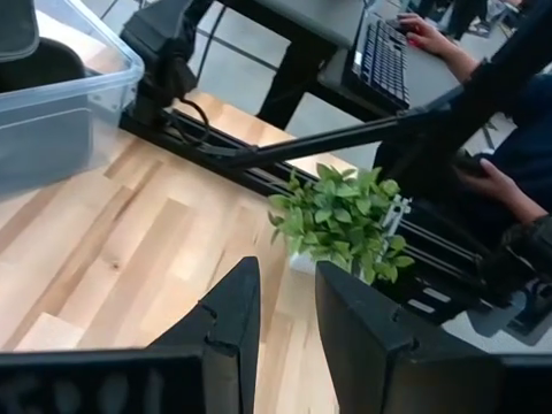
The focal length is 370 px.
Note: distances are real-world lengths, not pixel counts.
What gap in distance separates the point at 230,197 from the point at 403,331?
1.572 feet

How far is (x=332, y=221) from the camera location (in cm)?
41.2

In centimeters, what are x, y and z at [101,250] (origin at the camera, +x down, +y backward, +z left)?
(4.8, -40.4, 19.4)

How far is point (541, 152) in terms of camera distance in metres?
1.019

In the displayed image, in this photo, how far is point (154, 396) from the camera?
3.6cm

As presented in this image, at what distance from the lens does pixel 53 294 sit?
1.158ft

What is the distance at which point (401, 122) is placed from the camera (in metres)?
0.453

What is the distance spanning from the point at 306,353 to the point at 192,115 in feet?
1.326

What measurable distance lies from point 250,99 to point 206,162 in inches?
72.36

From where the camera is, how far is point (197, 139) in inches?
21.88

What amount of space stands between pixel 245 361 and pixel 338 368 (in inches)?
1.14

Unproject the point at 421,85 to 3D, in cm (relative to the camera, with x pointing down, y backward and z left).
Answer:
(-28.6, -89.2, -34.1)

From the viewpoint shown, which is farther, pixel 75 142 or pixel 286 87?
pixel 286 87

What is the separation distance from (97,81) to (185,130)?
0.195 metres

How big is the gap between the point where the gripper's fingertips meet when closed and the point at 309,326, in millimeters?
367

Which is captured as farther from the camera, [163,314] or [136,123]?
[136,123]

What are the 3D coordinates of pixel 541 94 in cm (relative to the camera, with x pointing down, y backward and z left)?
(-32.7, -111.6, -77.2)

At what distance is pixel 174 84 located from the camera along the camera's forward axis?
474 millimetres

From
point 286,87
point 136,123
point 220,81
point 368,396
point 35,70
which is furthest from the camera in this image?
point 220,81

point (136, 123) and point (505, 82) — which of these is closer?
point (505, 82)

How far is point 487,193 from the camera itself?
1.041 m

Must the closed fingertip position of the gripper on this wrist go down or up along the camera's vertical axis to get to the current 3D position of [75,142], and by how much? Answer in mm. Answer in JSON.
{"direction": "up", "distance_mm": 94}

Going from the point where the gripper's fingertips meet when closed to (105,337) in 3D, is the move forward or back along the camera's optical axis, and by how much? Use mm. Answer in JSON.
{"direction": "forward", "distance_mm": 239}

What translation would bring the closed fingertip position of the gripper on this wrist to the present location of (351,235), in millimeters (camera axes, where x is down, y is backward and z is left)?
(11, -306, -78)

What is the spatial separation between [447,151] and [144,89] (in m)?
0.391

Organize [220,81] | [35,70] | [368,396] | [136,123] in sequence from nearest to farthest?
[368,396], [35,70], [136,123], [220,81]

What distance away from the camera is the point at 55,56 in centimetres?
38.7
